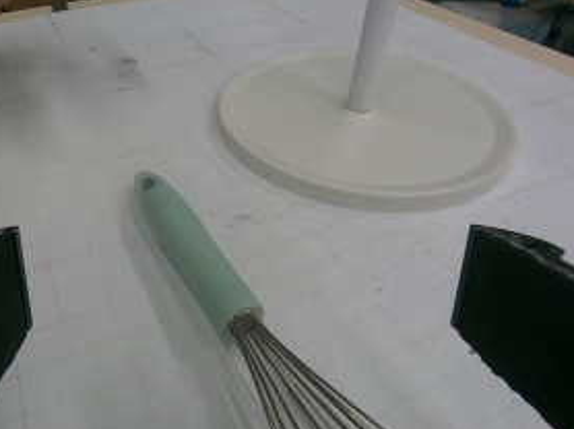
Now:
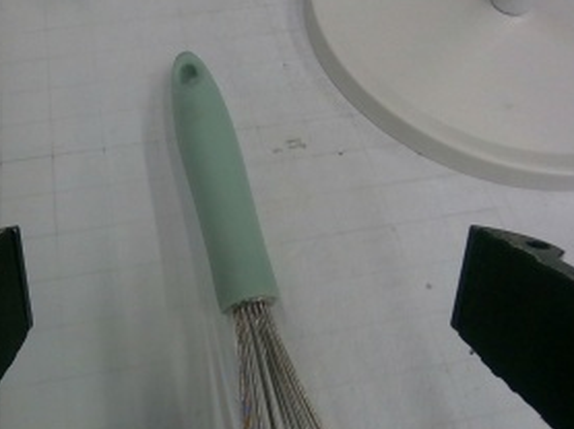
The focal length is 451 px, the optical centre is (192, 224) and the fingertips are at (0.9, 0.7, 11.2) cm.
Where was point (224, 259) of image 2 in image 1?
[210, 292]
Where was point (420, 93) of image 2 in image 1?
[322, 166]
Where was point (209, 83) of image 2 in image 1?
[166, 186]
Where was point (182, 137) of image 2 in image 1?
[155, 223]
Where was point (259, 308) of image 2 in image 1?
[251, 319]
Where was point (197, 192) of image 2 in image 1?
[176, 256]
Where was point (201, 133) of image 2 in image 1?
[169, 214]
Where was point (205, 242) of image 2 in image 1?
[192, 290]
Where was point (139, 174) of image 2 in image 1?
[124, 263]
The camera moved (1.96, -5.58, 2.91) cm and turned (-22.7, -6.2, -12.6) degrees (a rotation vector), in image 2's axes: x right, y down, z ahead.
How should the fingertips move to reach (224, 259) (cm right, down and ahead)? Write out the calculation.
Match in image 1: (210, 292)
Lens distortion: small
Without the rotation = (210, 292) rotated by (22.7, 6.2, 12.6) degrees = (265, 120)
Disparity in y = 120 − 259 = -139 px
Pixels from centre = 120 − 224 = -104 px
Depth = (focal length × move down − pixels from centre × move ahead) ÷ disparity = (451 × (-5.58) − (-104) × 2.91) ÷ (-139) = (-2516.58 − (-302.64)) ÷ (-139) = -2213.94 ÷ (-139) = 15.9 cm
Right of the camera = (x − centre x) × depth ÷ focal length = (224 − 192) × 15.9 ÷ 451 = 1.1 cm
Down from the camera = (y − centre y) × depth ÷ focal length = (259 − 224) × 15.9 ÷ 451 = 1.2 cm
From the fingertips = (right, down, depth) − fingertips = (1.1, 1.2, 15.9) − (0.9, 0.7, 11.2) = (0.2, 0.5, 4.7) cm
Between the fingers? no
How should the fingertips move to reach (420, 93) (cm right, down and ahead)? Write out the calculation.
Match in image 1: (322, 166)
Lens distortion: small
Without the rotation = (322, 166) rotated by (22.7, 6.2, 12.6) degrees = (432, 1)
Disparity in y = 1 − 93 = -92 px
Pixels from centre = 1 − 224 = -223 px
Depth = (focal length × move down − pixels from centre × move ahead) ÷ disparity = (451 × (-5.58) − (-223) × 2.91) ÷ (-92) = (-2516.58 − (-648.93)) ÷ (-92) = -1867.65 ÷ (-92) = 20.3 cm
Right of the camera = (x − centre x) × depth ÷ focal length = (420 − 192) × 20.3 ÷ 451 = 10.3 cm
Down from the camera = (y − centre y) × depth ÷ focal length = (93 − 224) × 20.3 ÷ 451 = -5.9 cm
From the fingertips = (right, down, depth) − fingertips = (10.3, -5.9, 20.3) − (0.9, 0.7, 11.2) = (9.4, -6.6, 9.1) cm
Between the fingers? no
